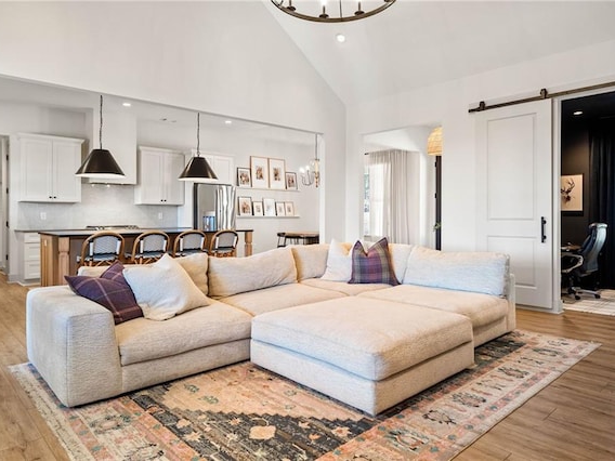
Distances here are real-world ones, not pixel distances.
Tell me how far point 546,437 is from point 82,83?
4.69 m

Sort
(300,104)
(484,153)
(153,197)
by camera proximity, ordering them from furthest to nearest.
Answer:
(153,197) → (300,104) → (484,153)

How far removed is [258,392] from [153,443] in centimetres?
72

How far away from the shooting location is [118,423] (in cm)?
223

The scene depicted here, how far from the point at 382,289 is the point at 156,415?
2336 mm

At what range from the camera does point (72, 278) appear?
285cm

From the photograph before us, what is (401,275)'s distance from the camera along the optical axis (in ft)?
14.1

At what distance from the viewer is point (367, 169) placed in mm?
10716

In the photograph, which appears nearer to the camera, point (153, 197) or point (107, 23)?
point (107, 23)

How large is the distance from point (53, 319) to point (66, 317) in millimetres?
193

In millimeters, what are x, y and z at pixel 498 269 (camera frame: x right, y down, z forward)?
(1665, 344, 3626)

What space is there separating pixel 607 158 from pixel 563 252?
83.0 inches

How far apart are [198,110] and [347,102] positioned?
2.67 m

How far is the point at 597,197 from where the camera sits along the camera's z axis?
261 inches

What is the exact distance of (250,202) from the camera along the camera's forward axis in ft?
31.8

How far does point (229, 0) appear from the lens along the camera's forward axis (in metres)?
5.24

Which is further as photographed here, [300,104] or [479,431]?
[300,104]

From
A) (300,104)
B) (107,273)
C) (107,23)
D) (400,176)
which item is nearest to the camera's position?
(107,273)

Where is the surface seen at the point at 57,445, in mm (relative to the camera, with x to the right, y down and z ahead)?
(-1195, 1030, 2034)

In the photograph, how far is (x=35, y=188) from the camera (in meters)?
7.19

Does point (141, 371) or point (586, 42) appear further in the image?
point (586, 42)

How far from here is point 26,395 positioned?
2614 mm

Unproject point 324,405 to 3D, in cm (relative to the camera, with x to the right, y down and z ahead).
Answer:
(10, 101, 242)
